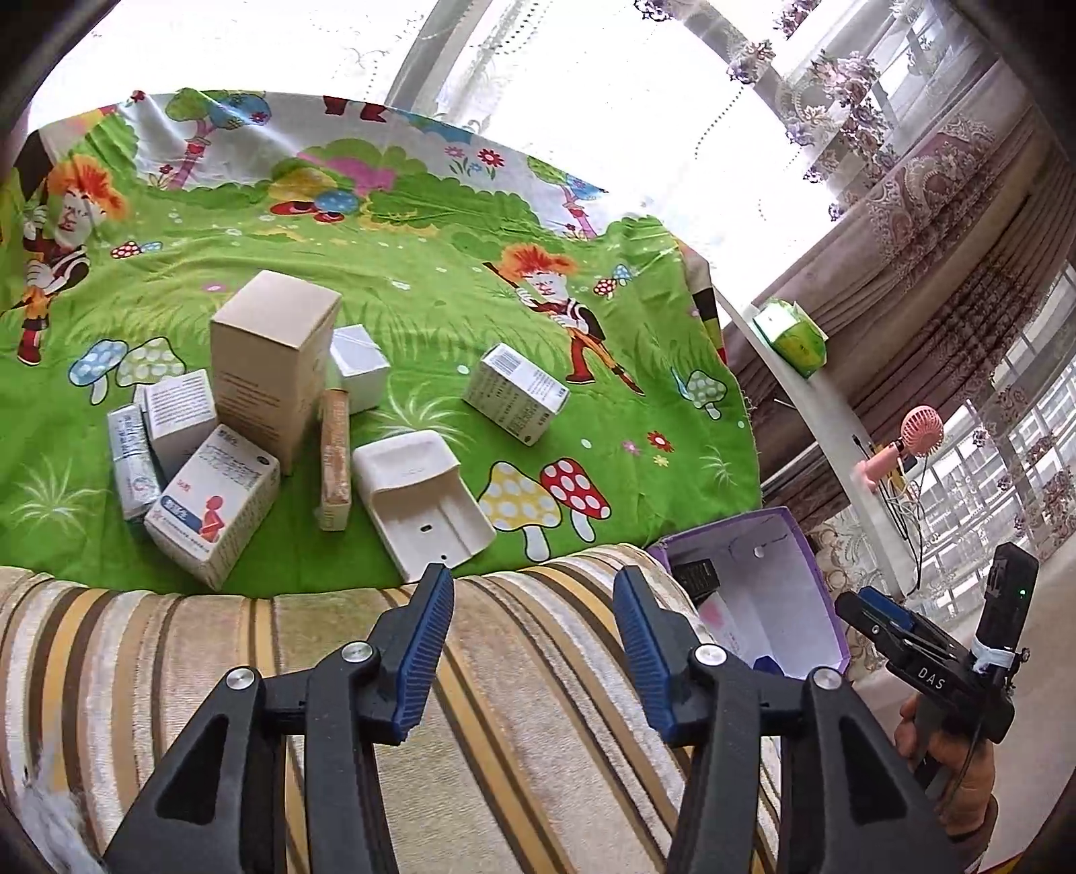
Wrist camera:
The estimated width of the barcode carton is 67 mm.
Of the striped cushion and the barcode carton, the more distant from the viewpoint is the barcode carton.
